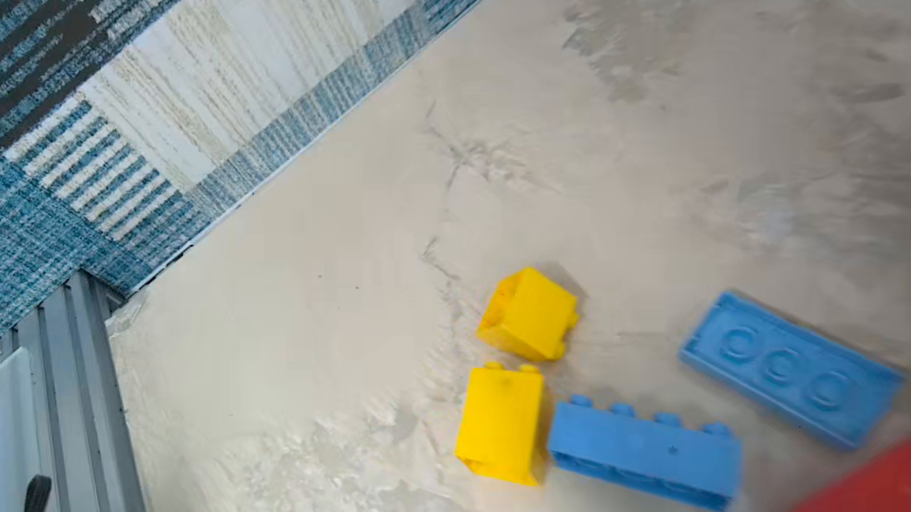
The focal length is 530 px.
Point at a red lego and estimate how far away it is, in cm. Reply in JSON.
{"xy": [901, 495], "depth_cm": 16.4}
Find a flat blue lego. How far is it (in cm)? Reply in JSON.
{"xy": [794, 366], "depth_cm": 20.7}
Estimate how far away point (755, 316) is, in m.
0.219
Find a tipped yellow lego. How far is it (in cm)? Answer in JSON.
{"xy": [528, 313], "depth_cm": 24.7}
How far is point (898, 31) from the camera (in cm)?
25.6
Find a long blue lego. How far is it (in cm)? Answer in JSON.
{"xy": [646, 453], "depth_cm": 19.6}
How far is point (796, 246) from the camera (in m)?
0.234
